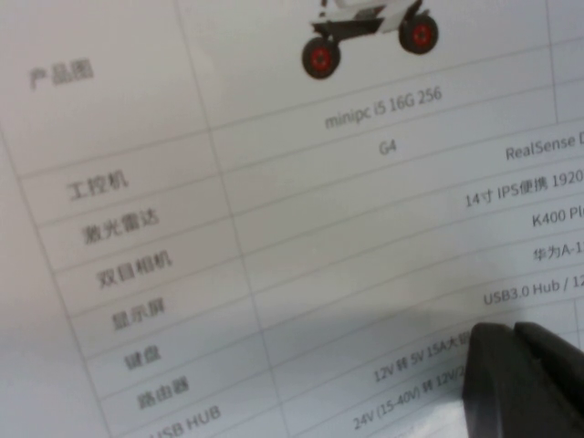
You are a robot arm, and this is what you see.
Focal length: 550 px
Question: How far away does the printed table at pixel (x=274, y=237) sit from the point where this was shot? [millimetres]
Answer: approx. 103 millimetres

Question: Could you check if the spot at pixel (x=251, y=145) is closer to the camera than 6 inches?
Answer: yep

